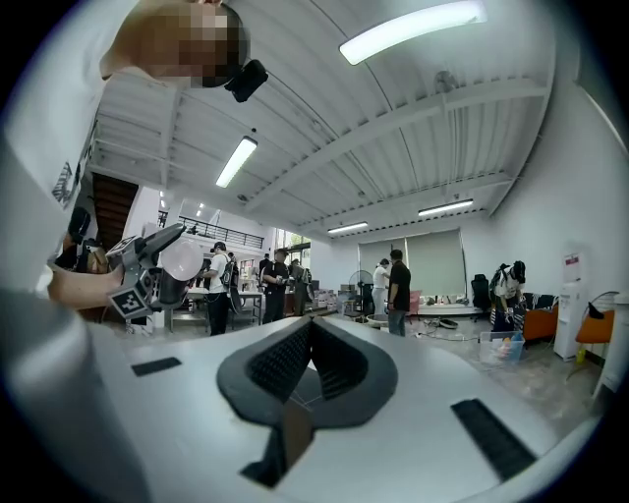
So is point (345, 305) further from the camera than 7 m, would you say?
Answer:
No
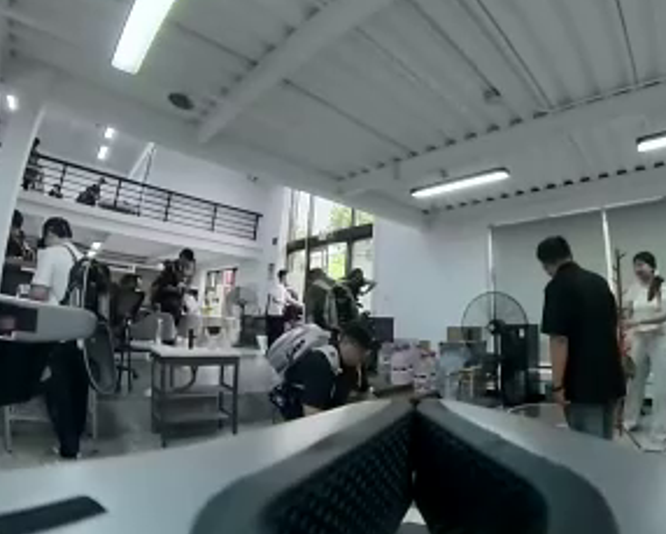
So is point (424, 99) further from the camera than 6 m, would you say?
Answer:
No
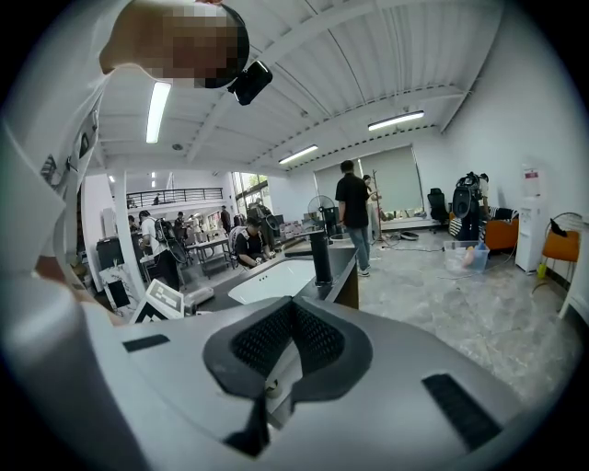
So is point (252, 162) further from the camera than 2.1 m, would you say?
Answer:
Yes
